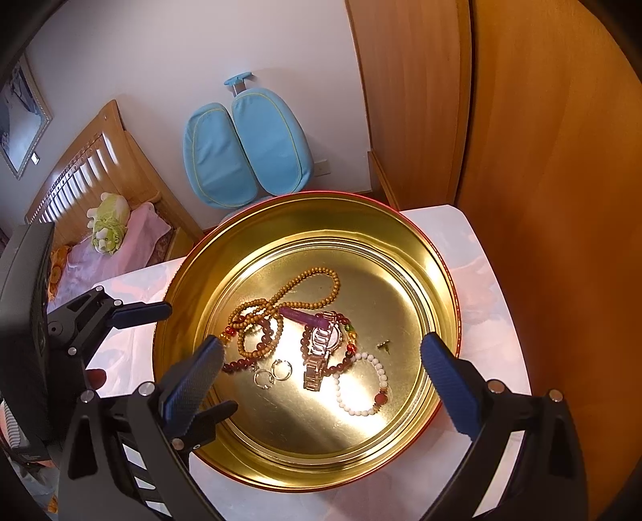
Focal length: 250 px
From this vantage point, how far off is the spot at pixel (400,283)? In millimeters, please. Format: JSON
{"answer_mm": 248}

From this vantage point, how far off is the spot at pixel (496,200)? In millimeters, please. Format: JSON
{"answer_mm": 280}

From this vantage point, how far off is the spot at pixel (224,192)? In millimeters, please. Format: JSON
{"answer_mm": 798}

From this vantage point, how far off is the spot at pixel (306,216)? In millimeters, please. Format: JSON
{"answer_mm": 274}

